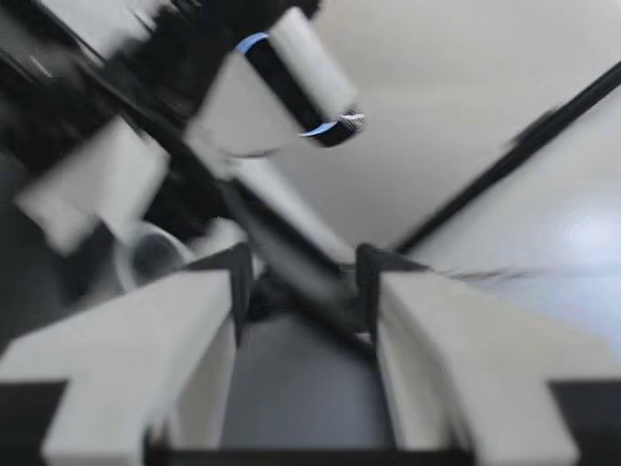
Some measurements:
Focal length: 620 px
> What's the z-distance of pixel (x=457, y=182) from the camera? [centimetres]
Roughly 81.3 centimetres from the viewpoint.
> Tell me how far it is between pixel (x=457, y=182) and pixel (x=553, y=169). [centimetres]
~12.2 centimetres
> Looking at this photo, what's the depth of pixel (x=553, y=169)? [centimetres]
Pixel (x=553, y=169) sits about 74.0 centimetres away.
